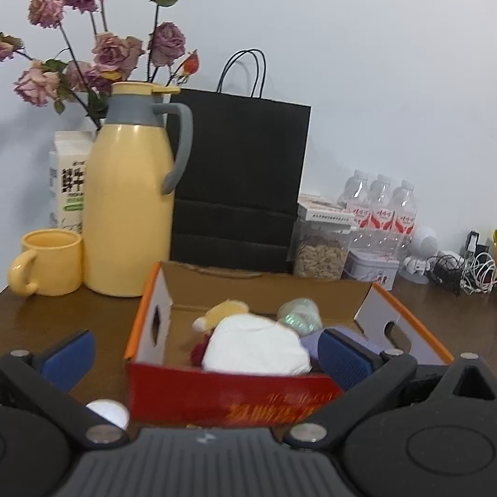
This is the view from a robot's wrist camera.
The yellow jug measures 13 centimetres across.
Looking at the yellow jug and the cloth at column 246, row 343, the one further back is the yellow jug.
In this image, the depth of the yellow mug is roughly 46 centimetres.
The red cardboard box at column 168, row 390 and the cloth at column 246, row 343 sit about 8 centimetres from each other.
